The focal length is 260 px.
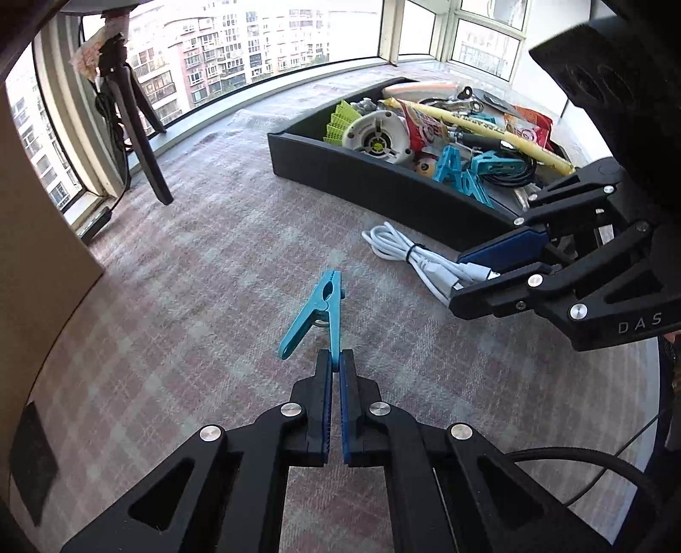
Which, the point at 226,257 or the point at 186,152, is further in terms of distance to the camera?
the point at 186,152

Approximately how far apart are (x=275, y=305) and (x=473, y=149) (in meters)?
0.21

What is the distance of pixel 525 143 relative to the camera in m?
0.15

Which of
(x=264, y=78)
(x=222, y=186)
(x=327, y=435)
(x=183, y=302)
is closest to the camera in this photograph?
(x=327, y=435)

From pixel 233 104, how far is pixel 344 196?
317 mm

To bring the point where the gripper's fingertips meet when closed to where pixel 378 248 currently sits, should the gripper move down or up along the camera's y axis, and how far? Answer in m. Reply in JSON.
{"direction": "up", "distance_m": 0.061}

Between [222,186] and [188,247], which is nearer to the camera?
[188,247]

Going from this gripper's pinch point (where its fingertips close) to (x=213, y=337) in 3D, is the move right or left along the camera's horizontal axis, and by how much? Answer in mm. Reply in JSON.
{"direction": "left", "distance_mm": 77}

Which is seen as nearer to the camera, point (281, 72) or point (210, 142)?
point (210, 142)

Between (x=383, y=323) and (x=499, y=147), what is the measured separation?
0.592ft

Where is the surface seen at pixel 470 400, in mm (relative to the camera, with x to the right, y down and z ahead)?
(80, 68, 132)

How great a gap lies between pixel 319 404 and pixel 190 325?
11.3 cm

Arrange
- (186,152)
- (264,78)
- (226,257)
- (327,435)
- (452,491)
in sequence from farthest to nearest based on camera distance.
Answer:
(264,78) → (186,152) → (226,257) → (327,435) → (452,491)

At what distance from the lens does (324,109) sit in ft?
0.73

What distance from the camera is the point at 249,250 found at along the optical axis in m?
0.18

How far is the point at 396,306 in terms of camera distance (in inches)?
6.48

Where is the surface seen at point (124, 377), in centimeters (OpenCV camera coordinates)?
(-14.6, 6.1, 12.8)

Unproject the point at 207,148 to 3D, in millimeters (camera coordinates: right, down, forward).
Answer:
(-167, -181, 274)

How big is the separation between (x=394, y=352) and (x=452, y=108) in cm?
29.2

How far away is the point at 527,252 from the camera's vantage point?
0.12 m

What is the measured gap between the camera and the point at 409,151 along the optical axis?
18.7 cm

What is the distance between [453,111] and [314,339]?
0.30 metres

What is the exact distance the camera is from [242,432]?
0.07 metres

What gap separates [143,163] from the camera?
0.589ft

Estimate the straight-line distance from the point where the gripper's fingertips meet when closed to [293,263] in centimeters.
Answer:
7.7

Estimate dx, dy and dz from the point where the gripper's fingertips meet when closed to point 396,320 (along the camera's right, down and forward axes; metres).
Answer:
(0.037, -0.014, 0.029)

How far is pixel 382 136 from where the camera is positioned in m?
0.19
